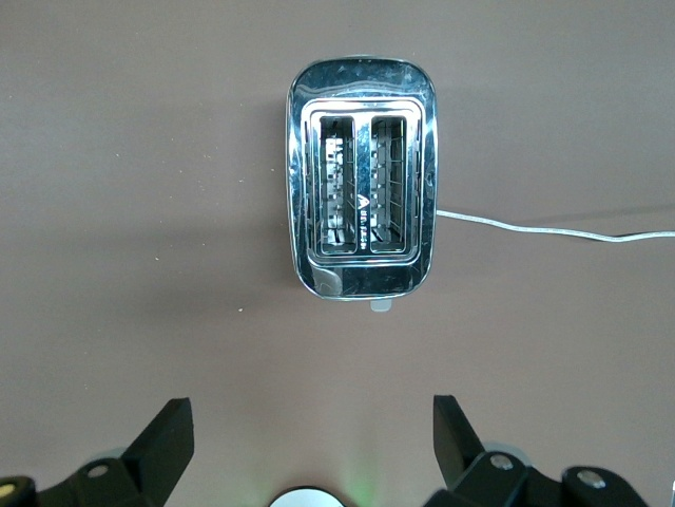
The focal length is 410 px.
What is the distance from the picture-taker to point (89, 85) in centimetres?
55.0

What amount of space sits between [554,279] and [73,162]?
2.407ft

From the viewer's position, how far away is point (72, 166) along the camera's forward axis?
0.570 m

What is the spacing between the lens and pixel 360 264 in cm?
43.2

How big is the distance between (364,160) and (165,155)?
1.039 ft

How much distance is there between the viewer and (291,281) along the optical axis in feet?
2.034

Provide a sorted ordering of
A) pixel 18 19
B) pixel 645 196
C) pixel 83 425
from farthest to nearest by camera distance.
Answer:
pixel 83 425 > pixel 645 196 > pixel 18 19

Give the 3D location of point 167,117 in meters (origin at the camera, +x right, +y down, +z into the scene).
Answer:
(-0.240, -0.190, 0.563)

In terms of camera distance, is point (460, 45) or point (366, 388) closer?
point (460, 45)

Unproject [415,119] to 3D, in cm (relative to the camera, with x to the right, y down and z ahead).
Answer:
(7.4, -13.3, 40.2)

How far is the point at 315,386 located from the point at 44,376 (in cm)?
42.7

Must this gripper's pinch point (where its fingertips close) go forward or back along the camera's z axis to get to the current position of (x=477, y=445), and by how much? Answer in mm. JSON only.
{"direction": "back", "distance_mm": 49}

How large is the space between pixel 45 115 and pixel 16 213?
0.148 metres

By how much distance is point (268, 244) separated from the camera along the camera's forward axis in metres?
0.606

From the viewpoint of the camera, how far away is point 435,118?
403 mm

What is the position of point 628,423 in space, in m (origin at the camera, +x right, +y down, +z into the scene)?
(0.496, 0.289, 0.695)

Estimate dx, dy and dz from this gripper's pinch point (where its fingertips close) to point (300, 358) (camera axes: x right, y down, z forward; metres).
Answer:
(-0.053, 0.104, 0.484)

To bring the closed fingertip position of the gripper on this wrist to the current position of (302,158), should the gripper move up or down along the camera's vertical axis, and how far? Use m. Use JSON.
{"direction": "up", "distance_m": 0.156}

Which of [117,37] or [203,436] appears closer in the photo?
[117,37]

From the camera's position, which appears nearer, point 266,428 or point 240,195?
point 240,195

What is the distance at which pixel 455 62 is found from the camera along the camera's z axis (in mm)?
563

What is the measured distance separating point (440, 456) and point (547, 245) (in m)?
0.568

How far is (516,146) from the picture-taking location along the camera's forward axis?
0.590 metres

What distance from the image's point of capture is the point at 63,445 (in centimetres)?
66.3

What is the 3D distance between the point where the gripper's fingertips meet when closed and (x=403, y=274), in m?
0.286

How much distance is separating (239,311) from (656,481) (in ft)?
2.587

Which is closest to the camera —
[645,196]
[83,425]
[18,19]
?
[18,19]
